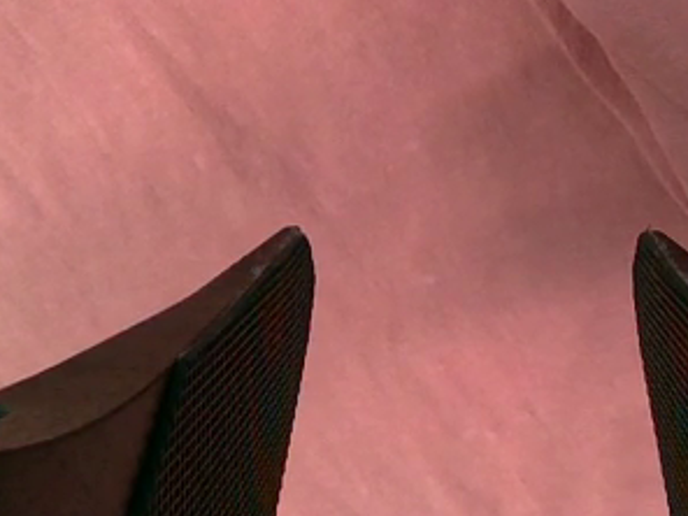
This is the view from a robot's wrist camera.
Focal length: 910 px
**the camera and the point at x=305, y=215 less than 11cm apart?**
no

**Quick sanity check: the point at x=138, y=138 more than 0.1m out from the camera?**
yes

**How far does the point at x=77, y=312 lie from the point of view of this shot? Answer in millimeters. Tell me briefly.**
The camera is separated from the point at x=77, y=312 by 237mm.

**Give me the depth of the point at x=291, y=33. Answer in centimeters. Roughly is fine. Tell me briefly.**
The point at x=291, y=33 is at a depth of 19cm.

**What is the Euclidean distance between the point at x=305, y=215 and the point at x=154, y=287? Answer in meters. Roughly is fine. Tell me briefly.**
The point at x=154, y=287 lies at a distance from the point at x=305, y=215 of about 0.04m.

